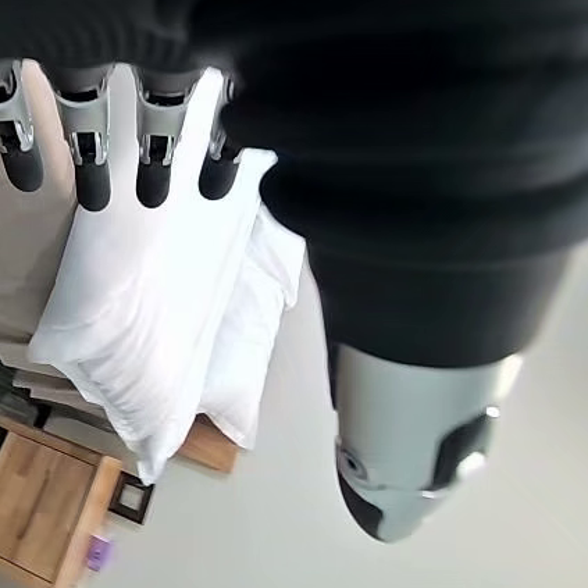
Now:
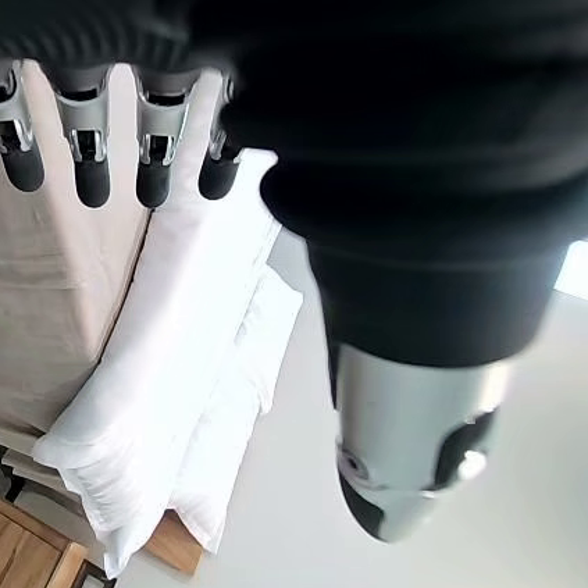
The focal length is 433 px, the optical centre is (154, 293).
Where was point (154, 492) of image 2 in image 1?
[183, 399]
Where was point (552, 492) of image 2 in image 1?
out of view
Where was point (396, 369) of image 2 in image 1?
on the gripper
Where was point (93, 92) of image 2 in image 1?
on the gripper
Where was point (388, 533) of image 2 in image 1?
on the gripper
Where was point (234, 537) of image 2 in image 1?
[271, 432]
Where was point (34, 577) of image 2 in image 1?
[70, 495]
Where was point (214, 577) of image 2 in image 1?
[255, 473]
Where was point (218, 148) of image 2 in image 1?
on the gripper
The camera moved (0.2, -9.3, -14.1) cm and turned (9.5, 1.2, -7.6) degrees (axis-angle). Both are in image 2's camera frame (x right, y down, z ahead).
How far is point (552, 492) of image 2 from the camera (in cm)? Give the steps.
In image 1: out of view, so can't triangulate
Depth ≈ 131.7 cm
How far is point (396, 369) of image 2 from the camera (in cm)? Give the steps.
In image 1: it moves with the camera, so can't triangulate
Depth ≈ 7.2 cm
